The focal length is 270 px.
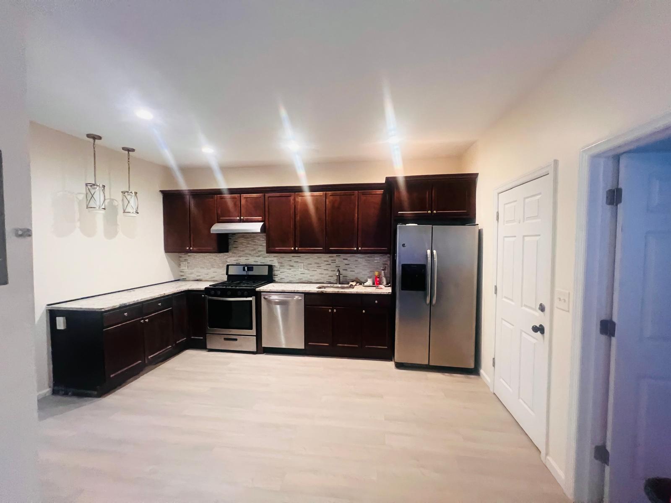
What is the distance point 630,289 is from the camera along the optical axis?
4.85ft

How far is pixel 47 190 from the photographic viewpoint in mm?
2748

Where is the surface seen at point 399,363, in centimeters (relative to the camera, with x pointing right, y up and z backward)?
(82, -144, -346)

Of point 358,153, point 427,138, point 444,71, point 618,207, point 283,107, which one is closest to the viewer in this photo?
point 618,207

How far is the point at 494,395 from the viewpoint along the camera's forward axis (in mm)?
2773

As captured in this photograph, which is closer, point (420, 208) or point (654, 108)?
point (654, 108)

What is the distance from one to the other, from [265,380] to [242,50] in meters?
3.09

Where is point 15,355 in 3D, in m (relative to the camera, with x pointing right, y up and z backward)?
(-1.60, -0.52, -1.36)

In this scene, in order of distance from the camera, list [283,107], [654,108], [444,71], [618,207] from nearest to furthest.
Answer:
1. [654,108]
2. [618,207]
3. [444,71]
4. [283,107]

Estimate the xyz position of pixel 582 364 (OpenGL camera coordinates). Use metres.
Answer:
(1.45, -0.66, -1.58)

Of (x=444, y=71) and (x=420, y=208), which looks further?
(x=420, y=208)

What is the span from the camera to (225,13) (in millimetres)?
1378

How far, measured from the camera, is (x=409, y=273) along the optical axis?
10.7 feet

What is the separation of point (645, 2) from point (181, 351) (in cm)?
517

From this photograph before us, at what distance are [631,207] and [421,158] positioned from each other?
2.75m

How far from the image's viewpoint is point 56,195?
2.83 metres

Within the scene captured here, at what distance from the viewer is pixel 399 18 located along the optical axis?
1419mm

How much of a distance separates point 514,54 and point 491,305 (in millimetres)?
2236

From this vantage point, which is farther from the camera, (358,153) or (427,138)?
(358,153)

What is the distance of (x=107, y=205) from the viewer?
3.39 m

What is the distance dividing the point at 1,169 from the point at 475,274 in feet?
12.5

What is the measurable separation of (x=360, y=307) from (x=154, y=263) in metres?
3.19

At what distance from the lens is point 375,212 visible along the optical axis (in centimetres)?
385
